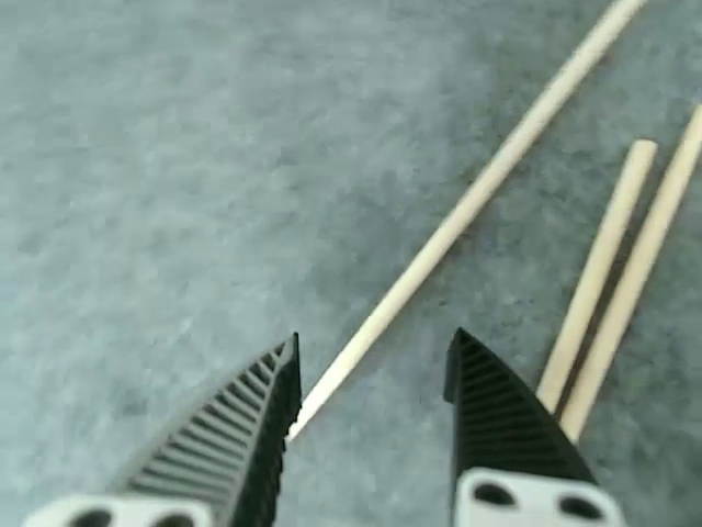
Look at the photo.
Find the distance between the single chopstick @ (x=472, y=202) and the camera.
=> roughly 14.9 centimeters
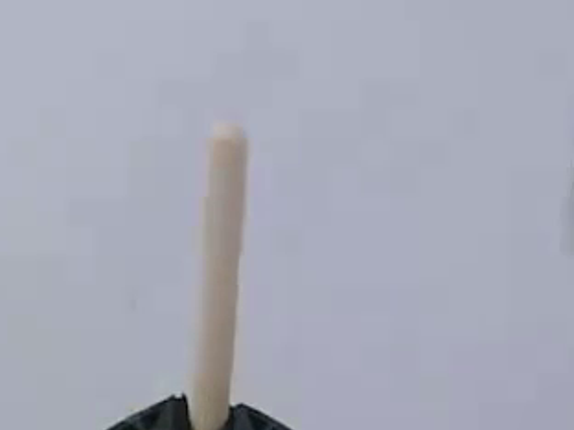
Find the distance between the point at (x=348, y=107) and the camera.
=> roughly 27.6 centimeters
